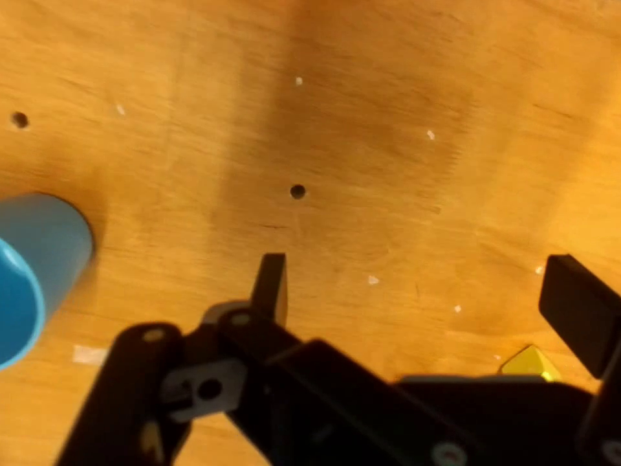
**Question:** Next, the distance between the yellow block near (530, 363) and the surface at (514, 158). [centimetres]
**Answer:** 14.3 centimeters

**Question:** Next, the distance between the surface at (158, 267) and the surface at (122, 212). [centimetres]
**Answer:** 4.0 centimeters

**Question:** Next, the distance between the surface at (3, 25) and the surface at (363, 32). [centimetres]
**Answer:** 19.5 centimeters

